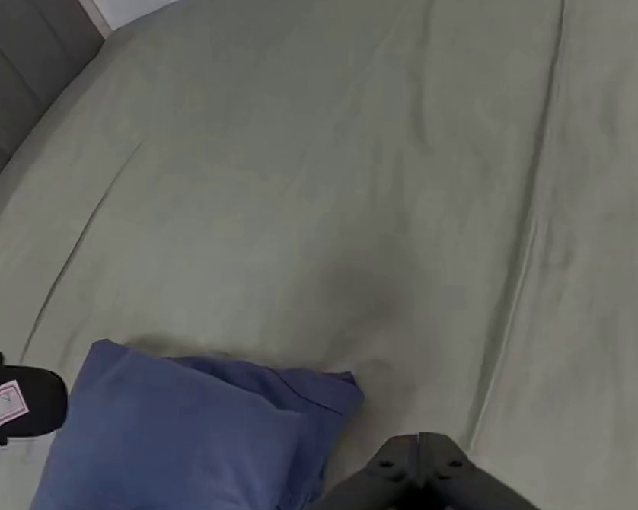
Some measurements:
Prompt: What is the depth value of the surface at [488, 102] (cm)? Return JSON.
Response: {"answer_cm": 35.7}

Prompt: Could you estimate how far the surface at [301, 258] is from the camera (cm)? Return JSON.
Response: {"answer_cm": 33.4}

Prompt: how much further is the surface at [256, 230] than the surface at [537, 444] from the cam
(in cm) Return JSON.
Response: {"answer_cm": 17.1}

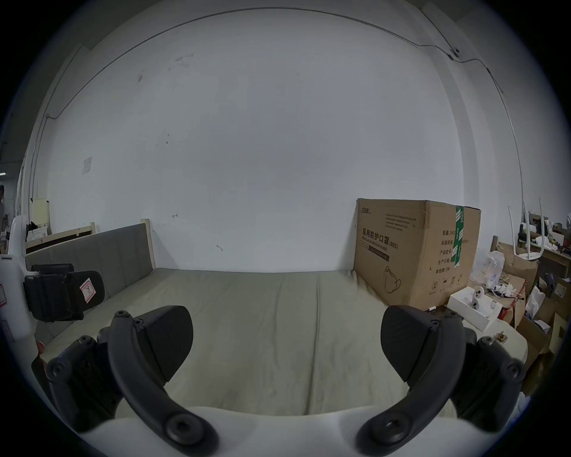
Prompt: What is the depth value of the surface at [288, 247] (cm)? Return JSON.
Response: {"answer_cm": 108.6}

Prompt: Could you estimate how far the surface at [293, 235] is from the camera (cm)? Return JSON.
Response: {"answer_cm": 107.5}

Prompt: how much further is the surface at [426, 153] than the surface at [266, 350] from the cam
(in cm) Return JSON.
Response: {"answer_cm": 56.4}

